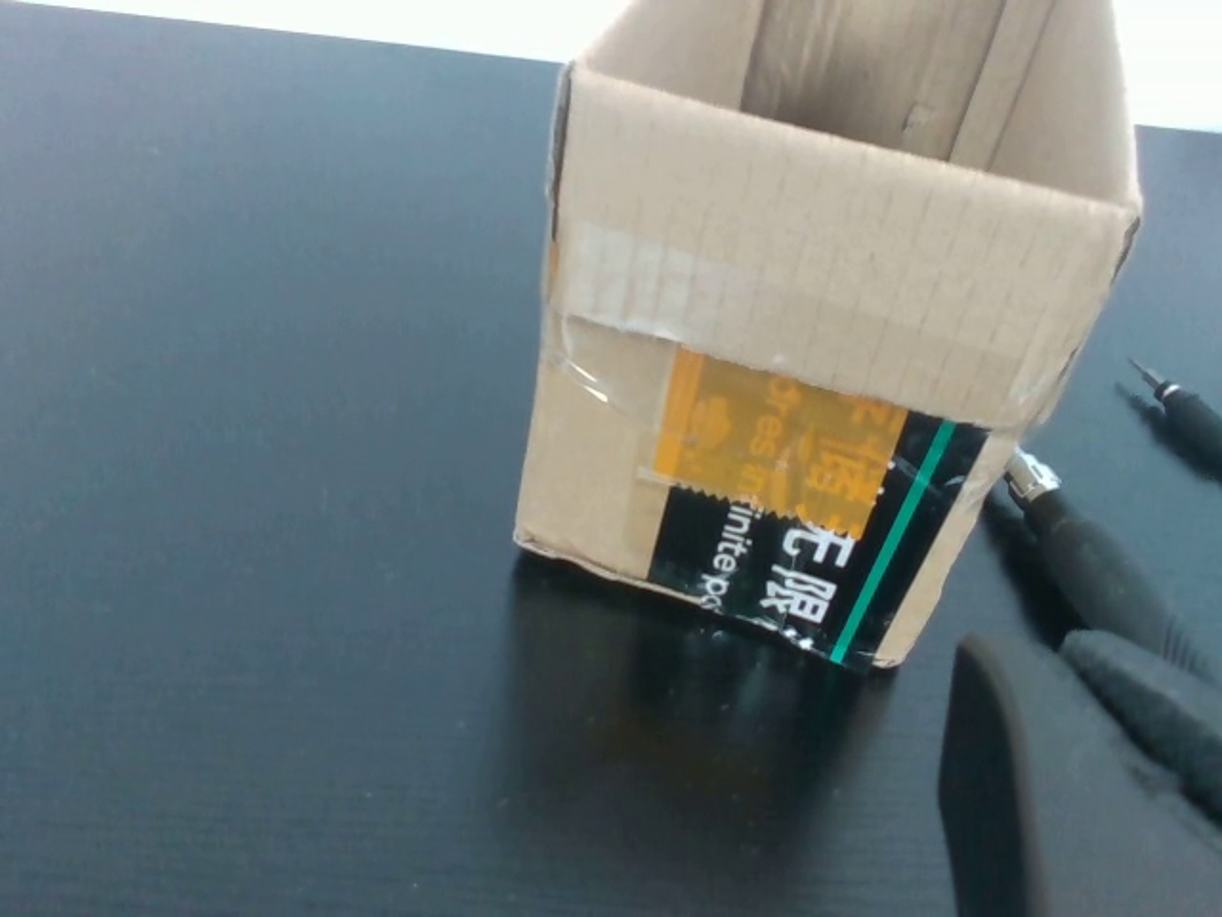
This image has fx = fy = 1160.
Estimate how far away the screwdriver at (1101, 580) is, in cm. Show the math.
Real span: about 2.0 cm
Edge pixels: (1069, 609), (1130, 556)
Span in pixels = sqrt((1130 - 1069)^2 + (609 - 556)^2) = 81 px
Depth = focal length * real span / span in pixels = 1160 * 2.0 / 81 = 28.6 cm
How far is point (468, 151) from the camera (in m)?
0.466
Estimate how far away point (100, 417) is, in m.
0.323
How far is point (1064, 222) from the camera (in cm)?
20.2
